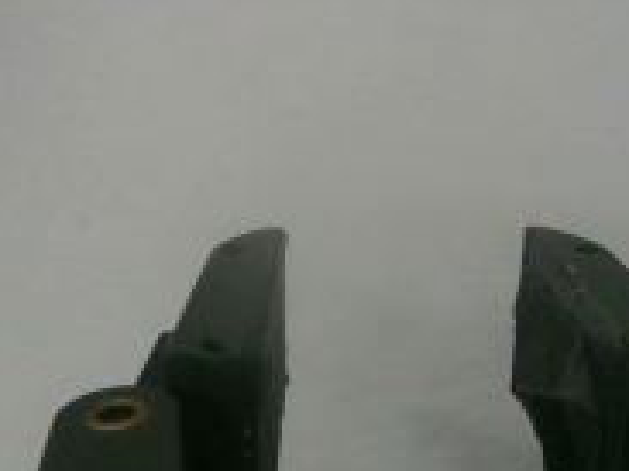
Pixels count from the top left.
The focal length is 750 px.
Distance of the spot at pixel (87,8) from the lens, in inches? Around 9.9in.
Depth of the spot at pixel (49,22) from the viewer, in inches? Around 9.9in.
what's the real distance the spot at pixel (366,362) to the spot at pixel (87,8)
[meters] Around 0.172m.
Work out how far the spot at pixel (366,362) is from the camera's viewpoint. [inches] Around 5.6in.
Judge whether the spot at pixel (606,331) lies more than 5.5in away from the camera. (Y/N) N.
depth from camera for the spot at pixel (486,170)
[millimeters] Around 166mm.
